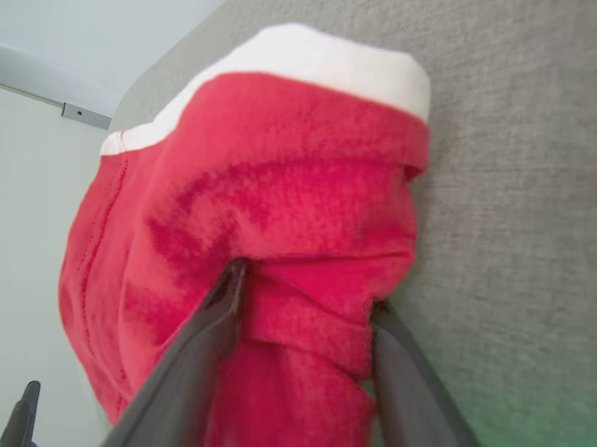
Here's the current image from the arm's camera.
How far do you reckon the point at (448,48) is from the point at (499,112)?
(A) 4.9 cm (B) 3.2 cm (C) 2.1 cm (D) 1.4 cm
(B)
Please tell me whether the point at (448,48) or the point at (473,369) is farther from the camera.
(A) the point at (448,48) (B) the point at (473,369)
(A)
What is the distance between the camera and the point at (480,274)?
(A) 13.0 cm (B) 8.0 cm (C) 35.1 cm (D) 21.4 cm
(B)
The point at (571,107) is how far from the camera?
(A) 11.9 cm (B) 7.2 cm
(B)
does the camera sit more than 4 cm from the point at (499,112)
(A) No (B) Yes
(B)
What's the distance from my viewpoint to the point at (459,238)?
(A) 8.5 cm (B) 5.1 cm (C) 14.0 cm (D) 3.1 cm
(A)
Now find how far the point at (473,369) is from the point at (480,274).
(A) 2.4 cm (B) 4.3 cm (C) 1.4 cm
(A)
